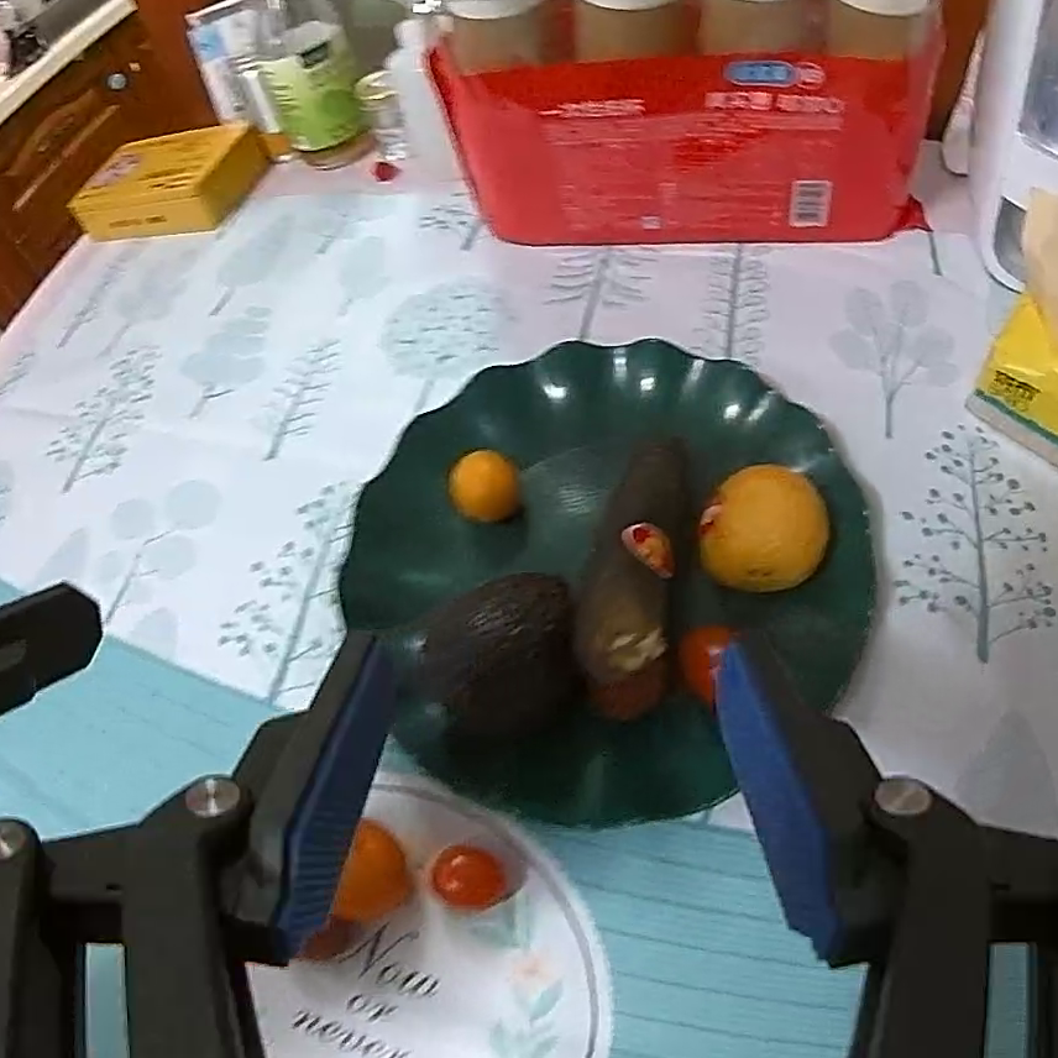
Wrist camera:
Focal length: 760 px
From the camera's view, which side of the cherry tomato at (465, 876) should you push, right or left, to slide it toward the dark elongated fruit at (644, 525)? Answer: Left.
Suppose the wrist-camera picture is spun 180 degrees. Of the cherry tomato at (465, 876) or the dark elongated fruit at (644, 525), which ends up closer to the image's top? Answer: The cherry tomato.
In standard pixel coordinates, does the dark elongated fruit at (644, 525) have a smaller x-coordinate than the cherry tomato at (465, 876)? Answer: No.
